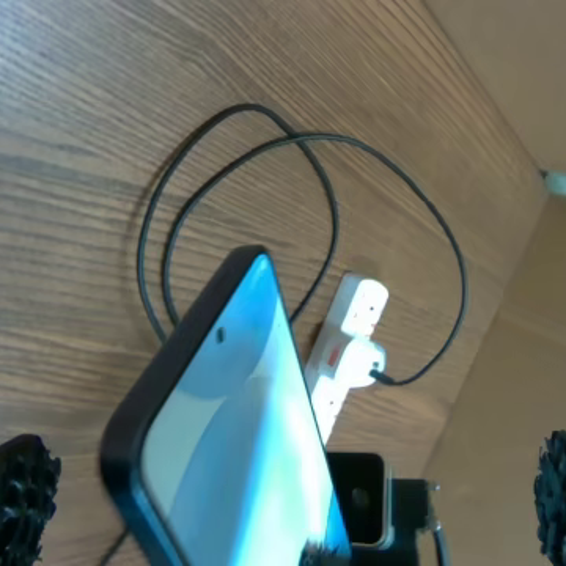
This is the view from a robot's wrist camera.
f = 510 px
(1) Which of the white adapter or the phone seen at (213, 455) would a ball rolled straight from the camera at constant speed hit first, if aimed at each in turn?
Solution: the phone
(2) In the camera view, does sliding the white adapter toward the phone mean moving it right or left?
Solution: left
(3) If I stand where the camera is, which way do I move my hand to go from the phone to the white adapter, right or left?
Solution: right
